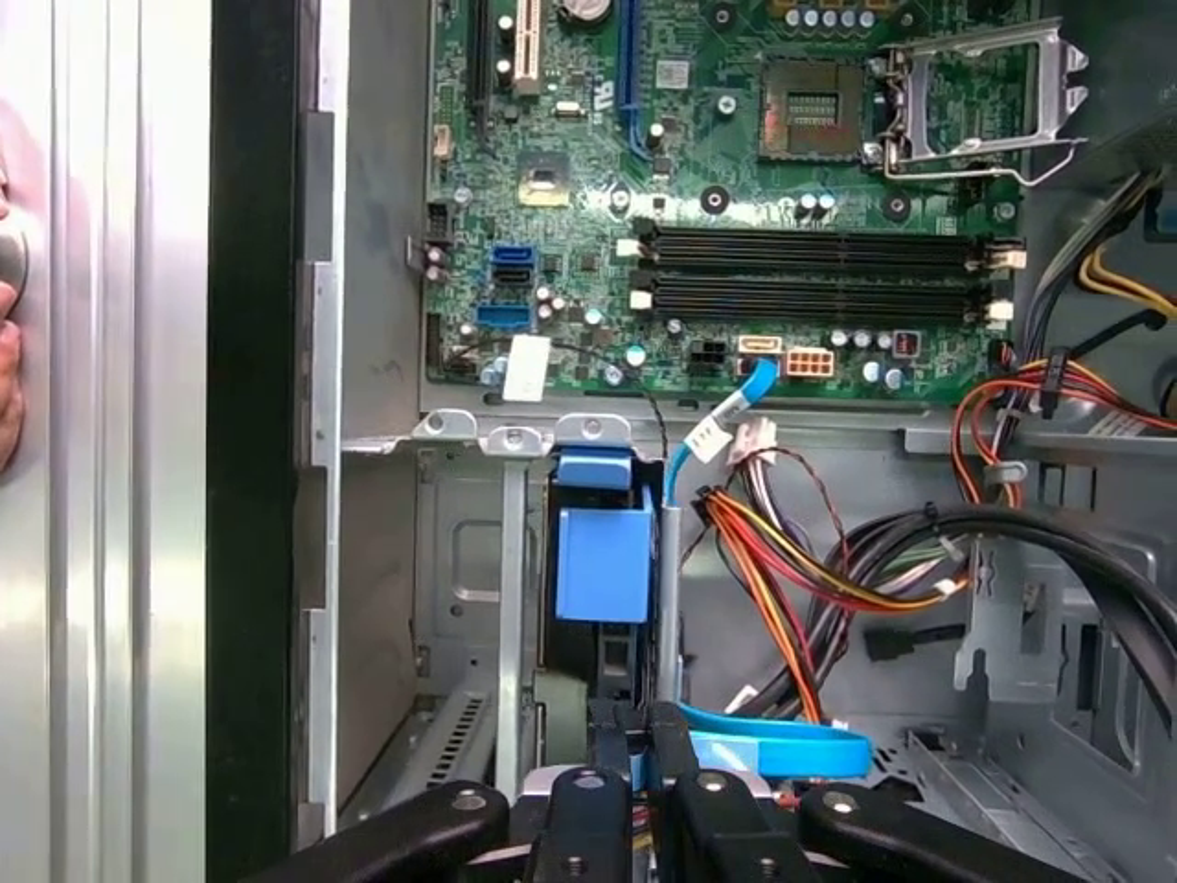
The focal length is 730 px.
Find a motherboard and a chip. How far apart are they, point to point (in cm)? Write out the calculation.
Motherboard: pixel (664, 194), depth ~ 30.2 cm
Chip: pixel (811, 100), depth ~ 29.7 cm
Difference in the image plane ~ 7.1 cm
Depth difference = 30.2 - 29.7 = 0.5 cm
Total distance = sqrt(difference in the image plane**2 + depth difference**2) = sqrt(7.1**2 + 0.5**2) = 7.1 cm
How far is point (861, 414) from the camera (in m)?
0.313
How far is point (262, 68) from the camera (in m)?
0.149
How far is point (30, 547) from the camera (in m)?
0.338
